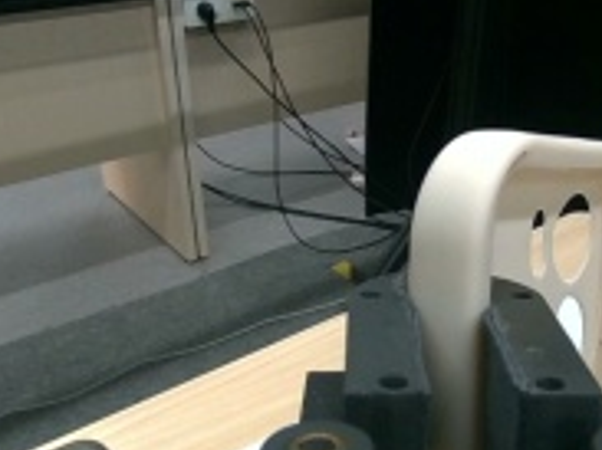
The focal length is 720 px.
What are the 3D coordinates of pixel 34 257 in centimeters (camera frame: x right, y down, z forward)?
(-69.7, 9.2, 197.3)

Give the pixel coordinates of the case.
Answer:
(541, 244)

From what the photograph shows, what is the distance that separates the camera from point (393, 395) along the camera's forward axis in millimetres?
76

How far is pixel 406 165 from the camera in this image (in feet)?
5.552

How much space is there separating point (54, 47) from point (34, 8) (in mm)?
553

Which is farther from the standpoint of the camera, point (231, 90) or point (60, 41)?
point (231, 90)

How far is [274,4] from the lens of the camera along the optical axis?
170.4cm

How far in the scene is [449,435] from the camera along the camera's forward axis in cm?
9.5

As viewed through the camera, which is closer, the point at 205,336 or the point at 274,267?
the point at 205,336

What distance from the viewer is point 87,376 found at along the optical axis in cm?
154.0

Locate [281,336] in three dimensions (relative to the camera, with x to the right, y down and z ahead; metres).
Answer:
(-0.042, 0.256, 1.627)

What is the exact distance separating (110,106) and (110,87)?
4.4 centimetres

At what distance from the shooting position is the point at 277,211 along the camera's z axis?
2146 millimetres

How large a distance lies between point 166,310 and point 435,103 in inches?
31.19

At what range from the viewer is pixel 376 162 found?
170.1 centimetres

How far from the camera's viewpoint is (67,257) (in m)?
1.966

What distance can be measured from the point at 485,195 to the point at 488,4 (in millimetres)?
1412

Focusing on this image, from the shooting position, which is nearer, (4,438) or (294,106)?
(4,438)
